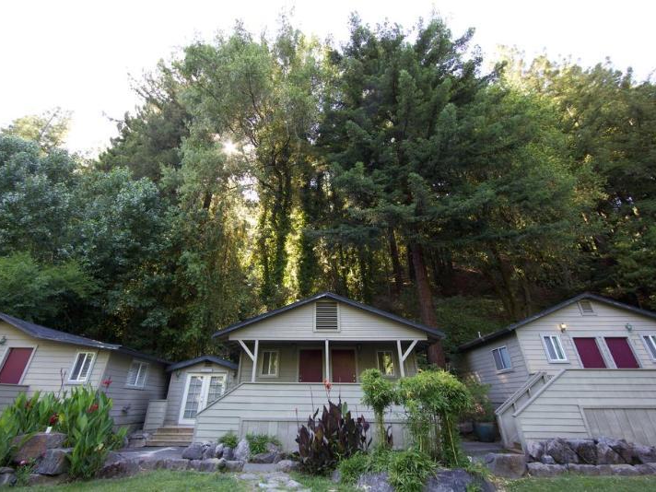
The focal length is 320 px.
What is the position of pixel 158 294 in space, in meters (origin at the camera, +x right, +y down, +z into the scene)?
(-8.19, 2.32, 15.11)

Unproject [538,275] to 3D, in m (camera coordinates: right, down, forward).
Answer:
(11.80, 1.68, 18.32)

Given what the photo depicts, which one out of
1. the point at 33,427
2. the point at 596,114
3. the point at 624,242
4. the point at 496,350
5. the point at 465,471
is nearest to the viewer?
the point at 465,471

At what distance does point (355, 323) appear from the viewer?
37.6ft

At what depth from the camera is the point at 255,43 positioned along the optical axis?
16096 millimetres

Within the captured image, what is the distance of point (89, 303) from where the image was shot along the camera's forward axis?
13847 mm

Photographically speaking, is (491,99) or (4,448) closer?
(4,448)

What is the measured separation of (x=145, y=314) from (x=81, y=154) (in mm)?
16103

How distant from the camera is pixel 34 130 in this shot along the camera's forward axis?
24124 millimetres

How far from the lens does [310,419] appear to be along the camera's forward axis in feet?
22.6

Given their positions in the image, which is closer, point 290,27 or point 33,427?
point 33,427

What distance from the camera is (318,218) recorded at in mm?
18428

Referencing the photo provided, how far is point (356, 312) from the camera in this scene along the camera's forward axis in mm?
11646

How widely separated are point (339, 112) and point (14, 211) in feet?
50.9

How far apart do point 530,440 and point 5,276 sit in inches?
677

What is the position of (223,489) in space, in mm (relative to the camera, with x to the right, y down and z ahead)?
(-1747, 4050, 5258)

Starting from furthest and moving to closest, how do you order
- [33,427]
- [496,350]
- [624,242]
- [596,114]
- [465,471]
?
[596,114]
[624,242]
[496,350]
[33,427]
[465,471]

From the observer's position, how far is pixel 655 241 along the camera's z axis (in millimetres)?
14582

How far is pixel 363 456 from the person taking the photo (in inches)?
245

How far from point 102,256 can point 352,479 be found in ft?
46.0

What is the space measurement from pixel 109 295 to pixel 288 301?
8327mm

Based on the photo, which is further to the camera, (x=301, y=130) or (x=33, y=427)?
(x=301, y=130)

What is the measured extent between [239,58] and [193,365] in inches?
531
